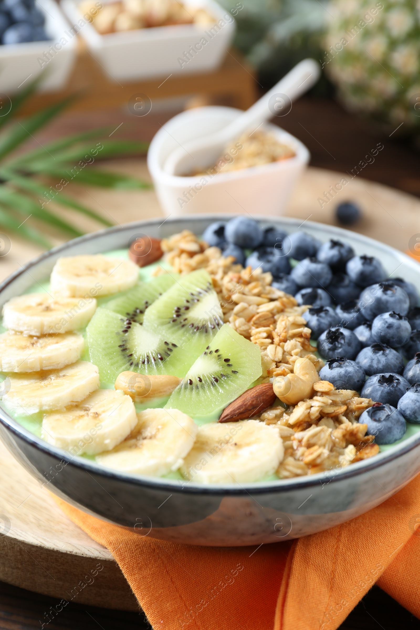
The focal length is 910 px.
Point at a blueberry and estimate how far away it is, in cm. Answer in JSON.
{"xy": [383, 300], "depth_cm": 33.9}
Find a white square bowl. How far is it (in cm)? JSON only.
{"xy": [226, 184], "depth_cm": 45.1}
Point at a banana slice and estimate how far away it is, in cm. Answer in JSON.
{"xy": [153, 444], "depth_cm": 28.4}
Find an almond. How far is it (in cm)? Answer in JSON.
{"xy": [249, 404], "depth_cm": 30.2}
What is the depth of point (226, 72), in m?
0.58
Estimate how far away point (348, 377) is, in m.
0.31
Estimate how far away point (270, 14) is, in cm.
68.2
